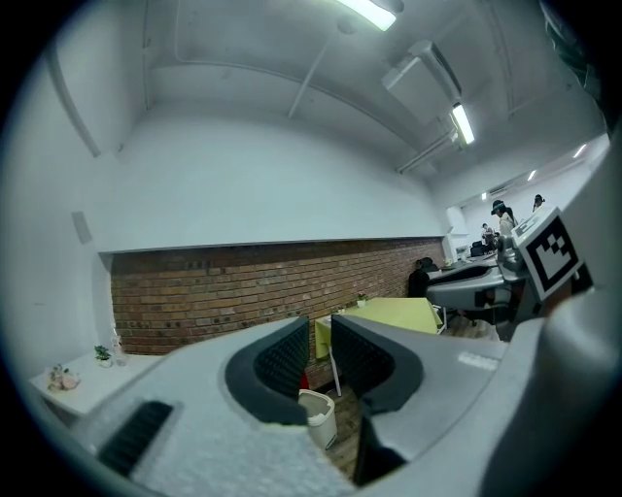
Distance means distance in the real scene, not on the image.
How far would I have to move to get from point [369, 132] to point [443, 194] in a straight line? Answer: 9.0 ft
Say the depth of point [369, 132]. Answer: 6.3 ft
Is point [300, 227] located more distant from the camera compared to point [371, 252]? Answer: No
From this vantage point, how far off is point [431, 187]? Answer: 10.5 ft
